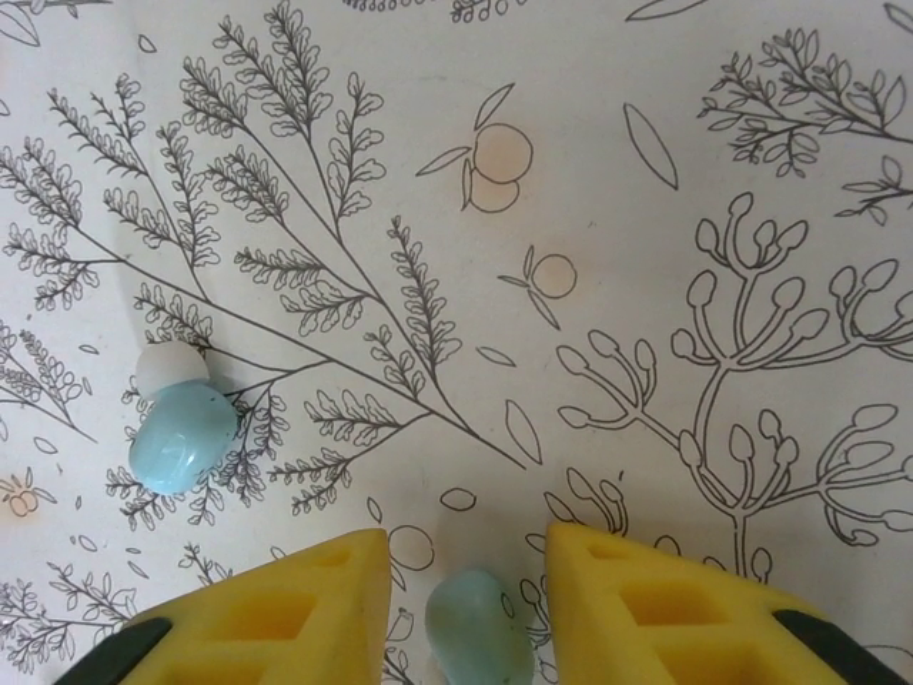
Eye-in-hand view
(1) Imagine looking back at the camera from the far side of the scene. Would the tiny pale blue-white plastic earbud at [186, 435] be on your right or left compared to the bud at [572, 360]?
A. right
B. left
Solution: A
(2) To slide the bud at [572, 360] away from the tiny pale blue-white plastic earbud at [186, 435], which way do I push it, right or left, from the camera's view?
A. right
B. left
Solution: A
